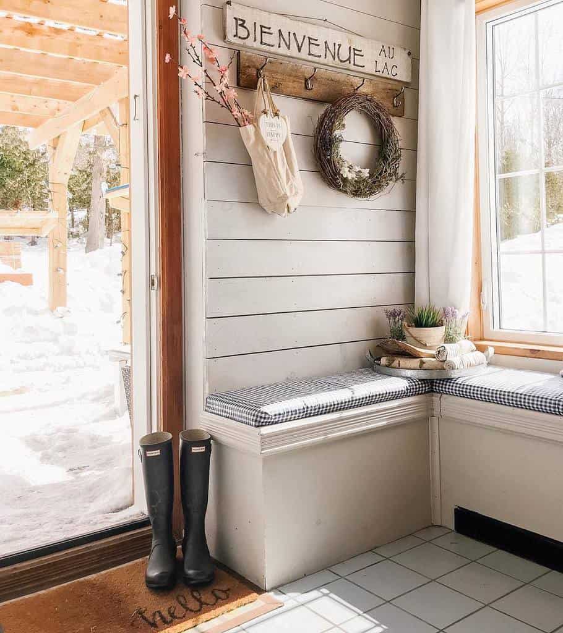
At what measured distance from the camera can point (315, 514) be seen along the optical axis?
2.12 m

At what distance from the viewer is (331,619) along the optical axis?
180 centimetres

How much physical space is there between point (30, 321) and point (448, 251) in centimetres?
190

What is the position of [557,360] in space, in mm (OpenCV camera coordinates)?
(1145, 181, 2492)

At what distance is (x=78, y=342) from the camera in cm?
290

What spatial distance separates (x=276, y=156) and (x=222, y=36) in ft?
1.59

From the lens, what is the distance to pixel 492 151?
2.78 metres

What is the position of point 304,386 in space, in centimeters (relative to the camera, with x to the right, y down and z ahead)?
(9, 27, 232)

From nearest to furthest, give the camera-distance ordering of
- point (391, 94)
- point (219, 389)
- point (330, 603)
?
point (330, 603) < point (219, 389) < point (391, 94)

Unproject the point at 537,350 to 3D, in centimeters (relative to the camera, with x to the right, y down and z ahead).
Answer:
(109, 15, 256)

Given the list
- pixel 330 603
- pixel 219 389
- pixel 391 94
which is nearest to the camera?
pixel 330 603

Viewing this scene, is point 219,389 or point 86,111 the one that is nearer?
point 219,389

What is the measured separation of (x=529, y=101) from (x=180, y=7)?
1.53 m

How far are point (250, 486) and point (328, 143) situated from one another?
137 cm

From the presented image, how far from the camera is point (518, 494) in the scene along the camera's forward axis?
2188 mm

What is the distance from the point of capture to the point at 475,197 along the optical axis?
2.84 meters

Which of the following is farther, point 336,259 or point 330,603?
point 336,259

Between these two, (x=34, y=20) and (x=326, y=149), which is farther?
(x=34, y=20)

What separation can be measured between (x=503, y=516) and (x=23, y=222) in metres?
2.25

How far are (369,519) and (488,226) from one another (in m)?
1.45

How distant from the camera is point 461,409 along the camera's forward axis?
2.34m

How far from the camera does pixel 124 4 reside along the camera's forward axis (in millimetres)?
3037

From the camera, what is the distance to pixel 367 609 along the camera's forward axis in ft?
6.08
